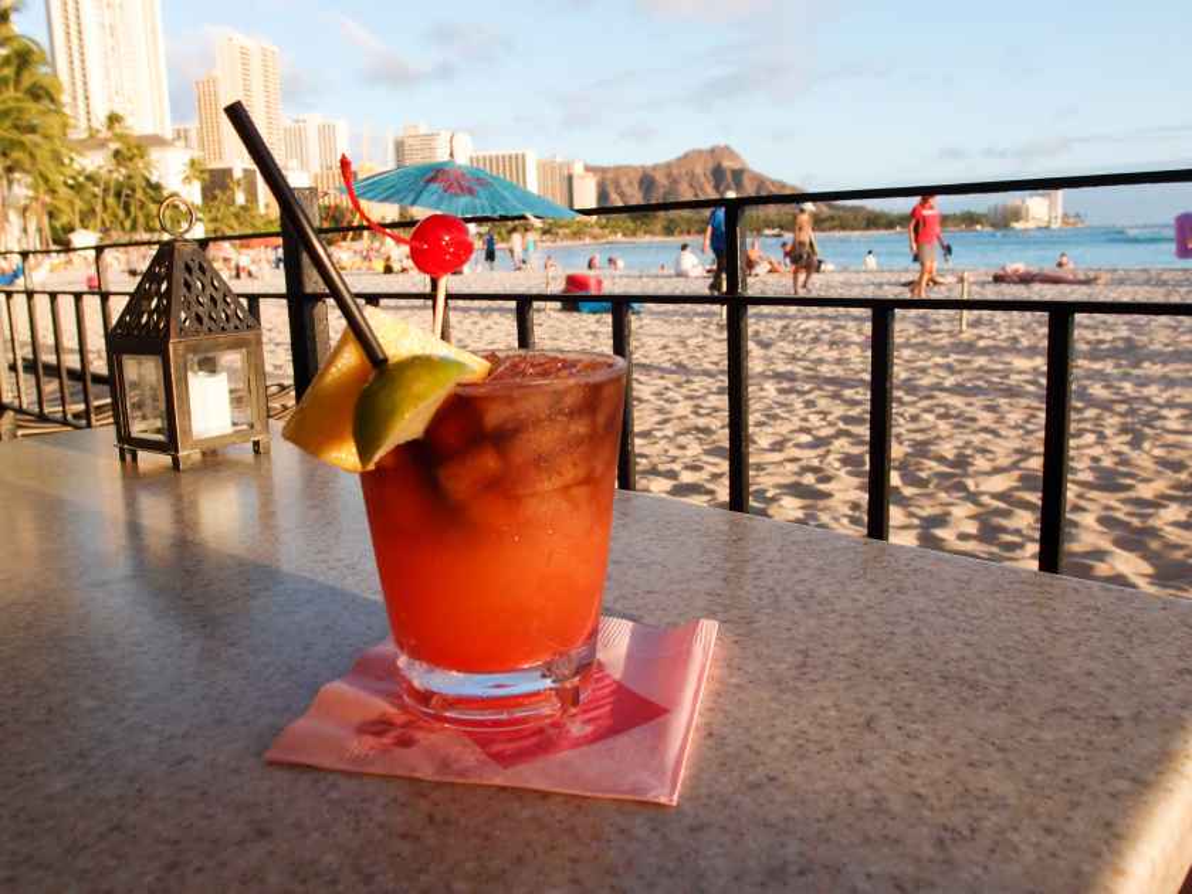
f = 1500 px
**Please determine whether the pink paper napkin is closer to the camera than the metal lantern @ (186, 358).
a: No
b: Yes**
b

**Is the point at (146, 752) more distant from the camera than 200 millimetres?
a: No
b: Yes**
b

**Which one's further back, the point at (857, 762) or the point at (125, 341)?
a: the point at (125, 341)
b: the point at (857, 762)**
a

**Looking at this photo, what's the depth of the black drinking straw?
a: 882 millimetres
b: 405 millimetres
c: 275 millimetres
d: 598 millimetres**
b

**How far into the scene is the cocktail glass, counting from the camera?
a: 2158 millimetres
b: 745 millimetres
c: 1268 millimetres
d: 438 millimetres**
d

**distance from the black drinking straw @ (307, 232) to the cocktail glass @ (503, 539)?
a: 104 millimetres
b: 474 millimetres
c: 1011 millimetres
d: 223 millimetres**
a

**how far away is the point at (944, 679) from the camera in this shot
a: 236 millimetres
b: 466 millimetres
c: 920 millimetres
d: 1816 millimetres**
b

